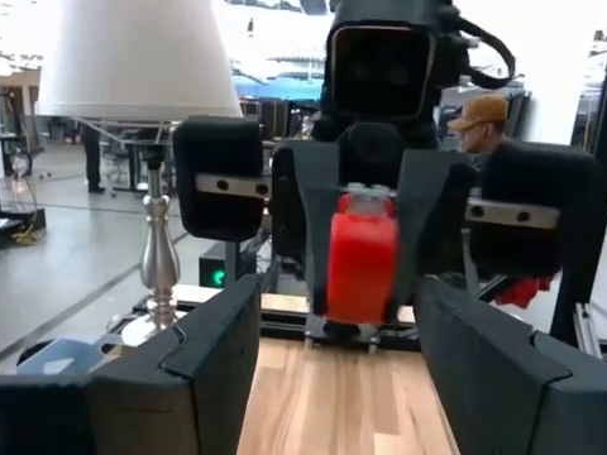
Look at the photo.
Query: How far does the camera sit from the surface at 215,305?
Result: roughly 3.4 inches
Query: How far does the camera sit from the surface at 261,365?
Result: roughly 25.7 inches
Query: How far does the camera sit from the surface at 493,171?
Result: roughly 7.3 inches
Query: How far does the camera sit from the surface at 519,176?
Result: roughly 7.2 inches
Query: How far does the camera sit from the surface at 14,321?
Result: roughly 97.9 inches
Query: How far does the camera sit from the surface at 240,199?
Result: roughly 8.2 inches
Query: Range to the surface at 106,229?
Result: roughly 180.2 inches
